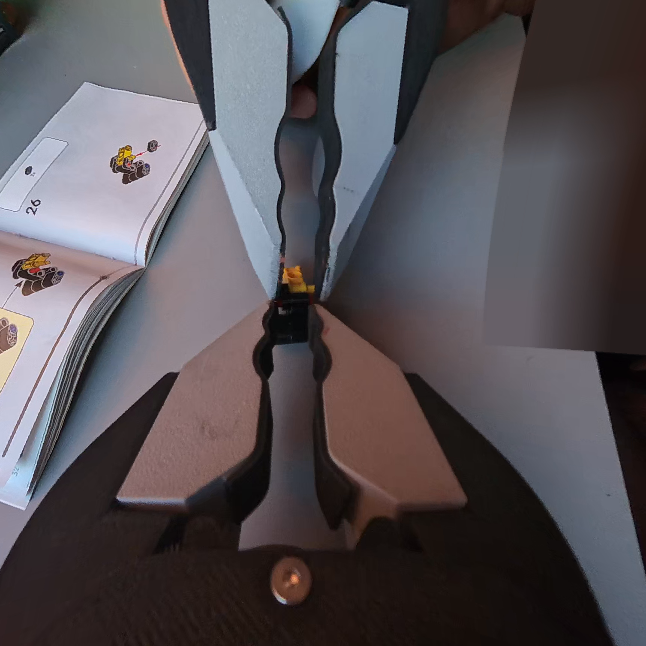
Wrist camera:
[request] Does the open instruction booklet at pixel (x=17, y=306) lie beyond 30 centimetres of the camera? Write 1 for yes and 0 for no.
[reply] 0
[request] what is distance of the small black lego assembly at pixel (x=289, y=323) to the camera
[reply] approximately 15.0 centimetres
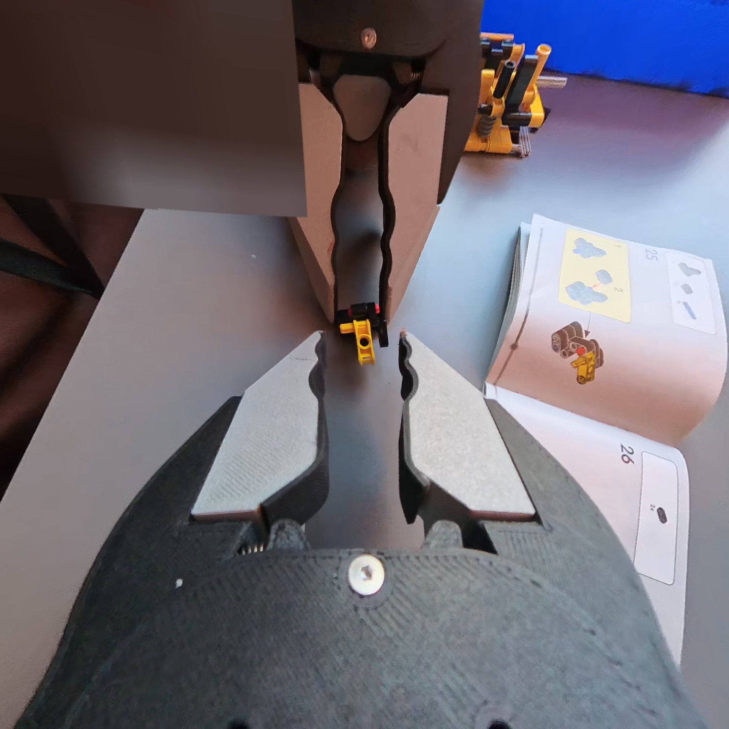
[request] Does the yellow connector at pixel (x=365, y=343) lie beyond 8 centimetres of the camera? Write 1 for yes and 0 for no.
[reply] 1
[request] what is distance of the spot at pixel (x=455, y=111) to the camera
[reply] approximately 12.9 centimetres
